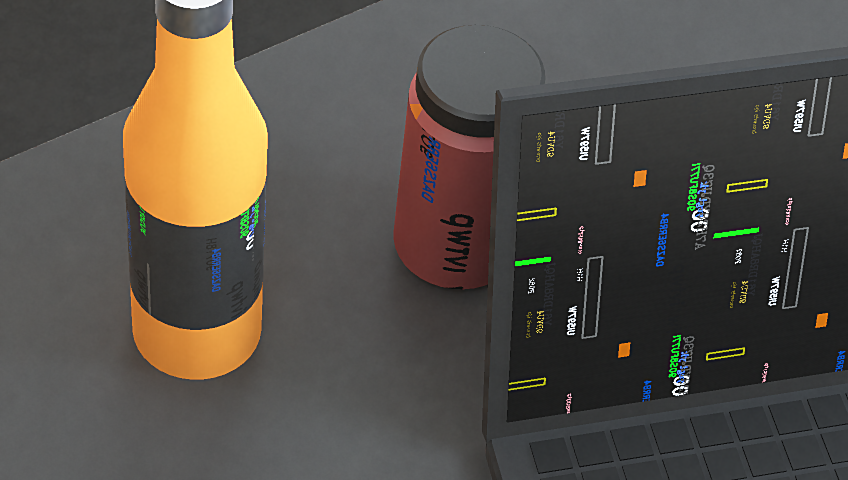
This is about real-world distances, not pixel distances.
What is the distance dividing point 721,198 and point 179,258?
23.1cm

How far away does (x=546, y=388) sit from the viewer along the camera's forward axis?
95.9cm

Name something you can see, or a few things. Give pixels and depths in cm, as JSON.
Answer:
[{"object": "jar", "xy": [455, 151], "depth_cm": 94.8}]

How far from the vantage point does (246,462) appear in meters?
0.967

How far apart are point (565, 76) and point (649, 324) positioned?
0.212 metres

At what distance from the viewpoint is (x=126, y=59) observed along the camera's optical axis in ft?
6.627

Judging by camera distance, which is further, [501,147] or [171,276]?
[171,276]

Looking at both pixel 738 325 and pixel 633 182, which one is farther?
pixel 738 325

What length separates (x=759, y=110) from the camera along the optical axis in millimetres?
894

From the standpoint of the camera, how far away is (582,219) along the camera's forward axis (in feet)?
2.972

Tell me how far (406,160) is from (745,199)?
0.159 meters

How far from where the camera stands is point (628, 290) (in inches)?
36.85

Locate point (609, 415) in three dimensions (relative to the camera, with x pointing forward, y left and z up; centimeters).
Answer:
(98.0, -8.4, -7.9)

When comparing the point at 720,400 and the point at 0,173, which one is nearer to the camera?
the point at 720,400

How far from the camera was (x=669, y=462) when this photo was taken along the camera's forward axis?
969mm

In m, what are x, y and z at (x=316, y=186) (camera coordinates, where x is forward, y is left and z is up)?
(1.066, 0.053, 0.026)

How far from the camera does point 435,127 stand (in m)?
0.949

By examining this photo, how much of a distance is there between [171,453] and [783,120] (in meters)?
0.307
